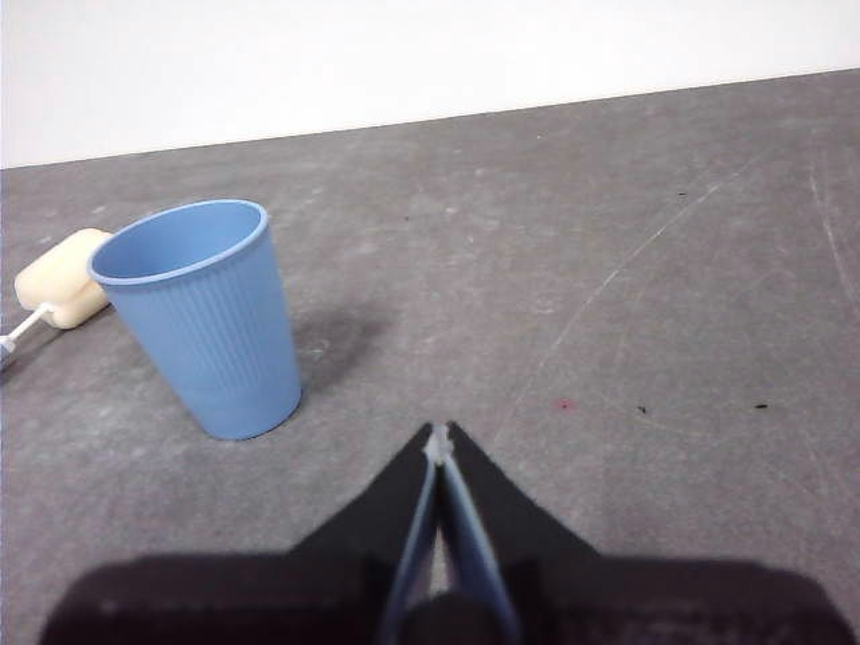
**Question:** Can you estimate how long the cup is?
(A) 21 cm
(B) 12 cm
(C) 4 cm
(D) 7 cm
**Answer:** B

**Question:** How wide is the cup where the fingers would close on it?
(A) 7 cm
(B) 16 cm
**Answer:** A

